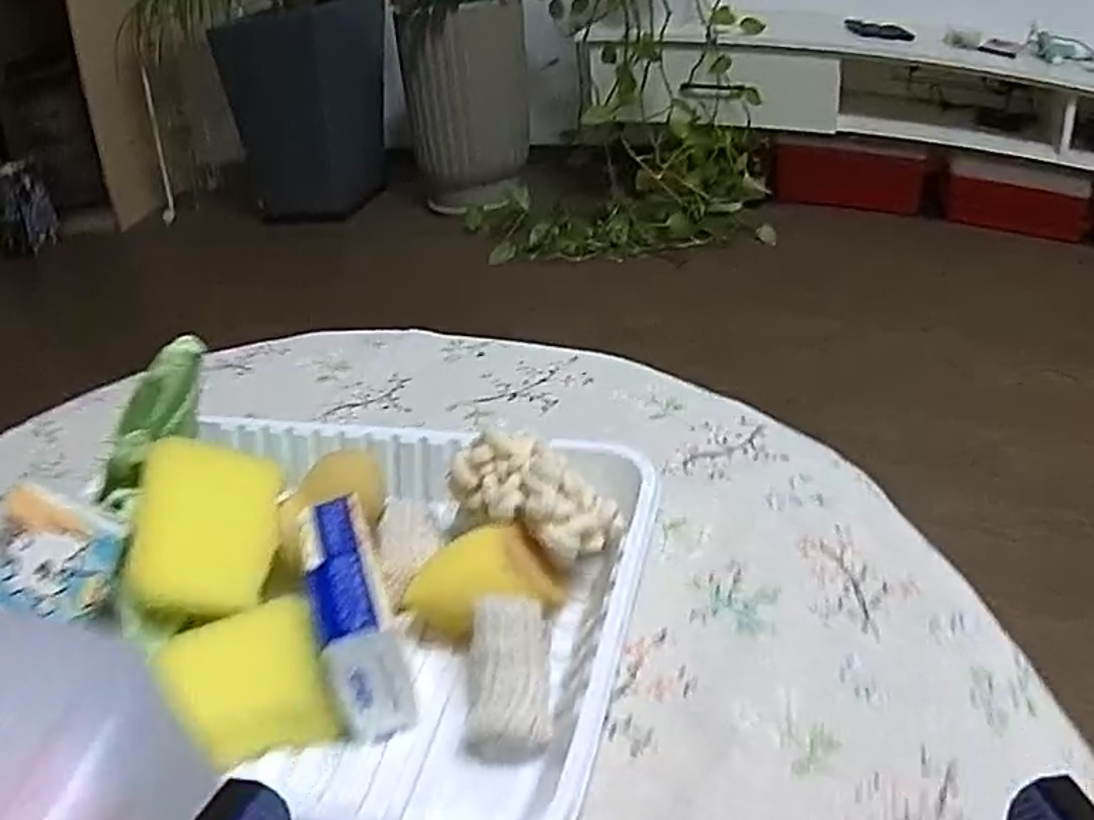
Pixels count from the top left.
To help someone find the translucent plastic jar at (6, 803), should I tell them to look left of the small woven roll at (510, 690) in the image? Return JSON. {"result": "yes"}
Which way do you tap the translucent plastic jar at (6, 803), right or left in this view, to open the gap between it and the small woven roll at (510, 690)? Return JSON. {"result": "left"}
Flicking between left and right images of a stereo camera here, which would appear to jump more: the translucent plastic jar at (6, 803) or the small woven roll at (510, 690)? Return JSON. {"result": "the translucent plastic jar"}
